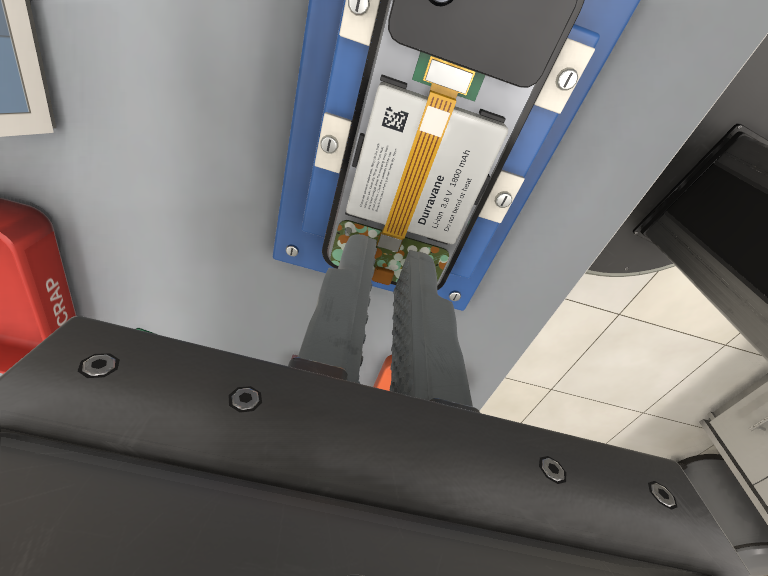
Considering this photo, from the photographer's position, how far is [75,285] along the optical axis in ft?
0.776

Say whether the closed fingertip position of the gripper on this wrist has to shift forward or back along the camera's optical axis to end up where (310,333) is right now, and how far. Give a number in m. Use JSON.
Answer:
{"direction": "back", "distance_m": 0.060}

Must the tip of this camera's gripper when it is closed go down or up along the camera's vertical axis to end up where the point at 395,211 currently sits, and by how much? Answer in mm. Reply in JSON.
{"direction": "up", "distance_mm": 21}

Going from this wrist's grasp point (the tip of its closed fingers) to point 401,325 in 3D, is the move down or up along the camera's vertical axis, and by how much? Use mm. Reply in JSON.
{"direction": "down", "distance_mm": 20}

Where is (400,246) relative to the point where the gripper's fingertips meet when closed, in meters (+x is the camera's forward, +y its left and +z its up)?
(0.012, -0.006, 0.009)

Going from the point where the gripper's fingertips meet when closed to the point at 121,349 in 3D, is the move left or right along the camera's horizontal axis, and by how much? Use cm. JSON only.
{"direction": "left", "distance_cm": 4.0}

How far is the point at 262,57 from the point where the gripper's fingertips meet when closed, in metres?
0.098

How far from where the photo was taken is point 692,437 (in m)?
1.599

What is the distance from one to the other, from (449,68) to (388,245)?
68 millimetres

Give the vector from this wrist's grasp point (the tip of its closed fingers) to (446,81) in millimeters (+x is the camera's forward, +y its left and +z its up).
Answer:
(-27, -19, 58)

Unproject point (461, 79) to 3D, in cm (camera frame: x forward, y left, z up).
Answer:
(12.4, -2.5, 6.7)

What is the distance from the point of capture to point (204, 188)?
7.59 inches

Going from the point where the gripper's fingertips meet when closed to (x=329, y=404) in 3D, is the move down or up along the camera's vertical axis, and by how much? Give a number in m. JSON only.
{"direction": "down", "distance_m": 0.027}

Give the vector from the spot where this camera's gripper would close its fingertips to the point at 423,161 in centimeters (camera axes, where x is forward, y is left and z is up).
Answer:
(-1.5, -1.3, 3.6)

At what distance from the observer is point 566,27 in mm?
118

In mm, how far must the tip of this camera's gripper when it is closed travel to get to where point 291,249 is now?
67

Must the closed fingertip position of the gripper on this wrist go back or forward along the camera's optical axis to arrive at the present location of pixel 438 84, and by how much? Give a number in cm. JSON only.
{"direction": "back", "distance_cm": 2.7}

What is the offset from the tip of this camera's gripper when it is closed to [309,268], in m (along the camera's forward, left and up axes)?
(0.055, 0.041, 0.002)
